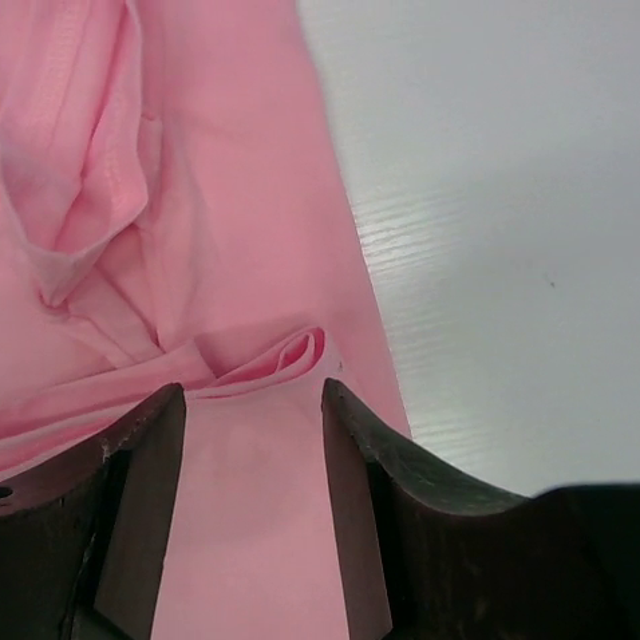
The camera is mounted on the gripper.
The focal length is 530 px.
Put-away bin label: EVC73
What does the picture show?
A dark two-fingered gripper is positioned over folded pink fabric on a whitish surface.
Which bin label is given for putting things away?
The put-away bin label is EVC73.
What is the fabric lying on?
A smooth white tabletop-like surface
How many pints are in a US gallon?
There are 8 US pints in a US gallon.
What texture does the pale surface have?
The pale surface has faint streaky, grain-like lines where the light catches it.
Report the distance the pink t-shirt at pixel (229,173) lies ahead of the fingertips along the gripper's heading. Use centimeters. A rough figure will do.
13
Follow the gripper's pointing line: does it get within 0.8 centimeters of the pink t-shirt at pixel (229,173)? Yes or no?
no
